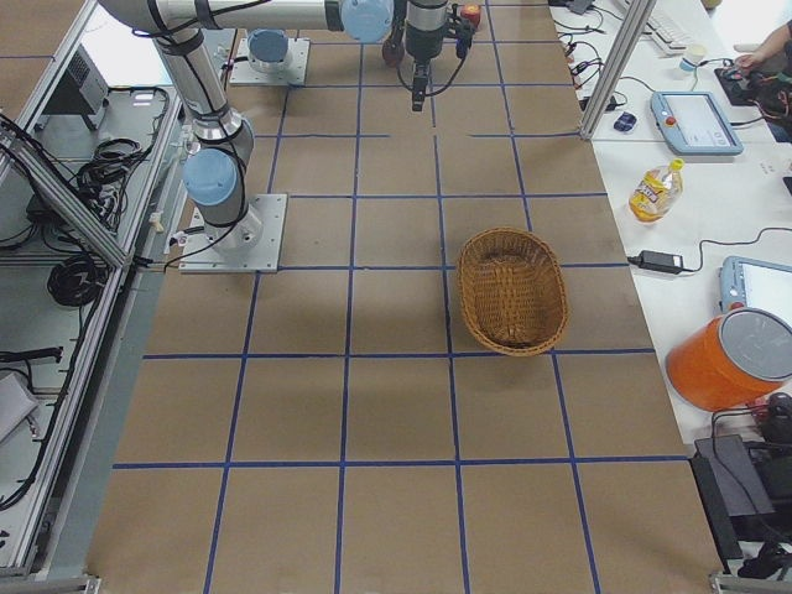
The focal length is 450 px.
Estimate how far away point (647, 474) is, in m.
0.928
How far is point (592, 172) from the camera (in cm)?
134.5
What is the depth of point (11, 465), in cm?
156.4
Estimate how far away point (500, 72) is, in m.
1.570
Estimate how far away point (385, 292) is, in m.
1.145
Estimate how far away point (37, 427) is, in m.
1.624
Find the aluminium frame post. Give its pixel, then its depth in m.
(635, 25), 1.097 m
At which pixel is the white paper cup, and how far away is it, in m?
(693, 55), 1.627 m
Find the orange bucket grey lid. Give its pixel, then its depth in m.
(735, 358), 0.919 m
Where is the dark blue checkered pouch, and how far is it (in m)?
(625, 121), 1.524 m
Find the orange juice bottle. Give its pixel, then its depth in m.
(657, 188), 1.265 m
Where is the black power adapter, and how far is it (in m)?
(668, 262), 1.254 m
